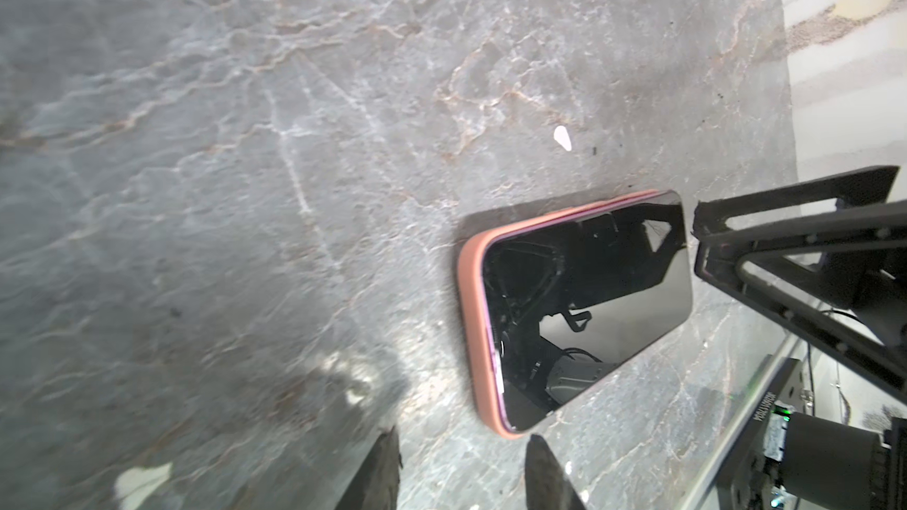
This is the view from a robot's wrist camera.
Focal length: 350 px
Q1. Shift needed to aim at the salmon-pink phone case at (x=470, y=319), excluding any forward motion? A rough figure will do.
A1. Adjust 0 cm to the right and 1 cm up.

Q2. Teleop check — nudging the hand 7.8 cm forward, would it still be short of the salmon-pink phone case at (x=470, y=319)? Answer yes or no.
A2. No

